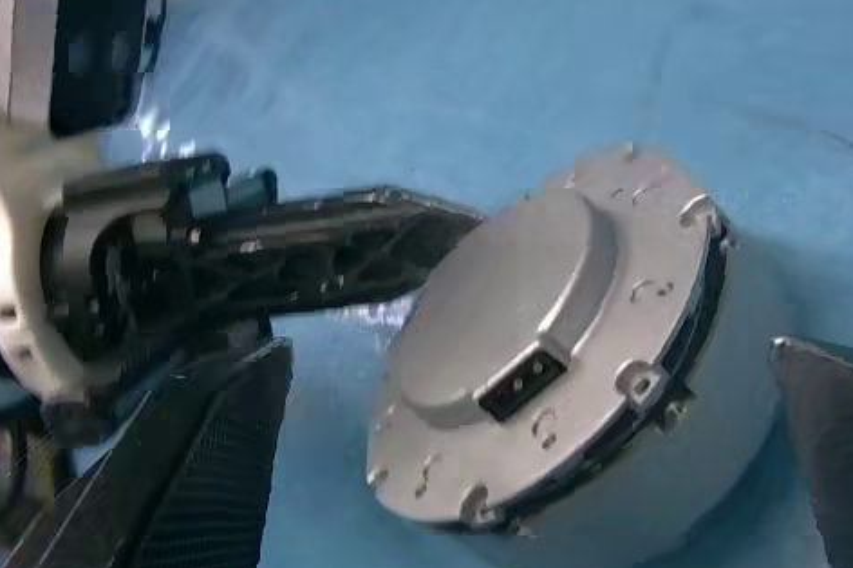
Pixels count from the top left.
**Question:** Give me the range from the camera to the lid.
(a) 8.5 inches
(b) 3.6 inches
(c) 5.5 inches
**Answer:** c

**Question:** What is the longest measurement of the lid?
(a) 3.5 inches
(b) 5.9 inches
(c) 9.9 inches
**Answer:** a

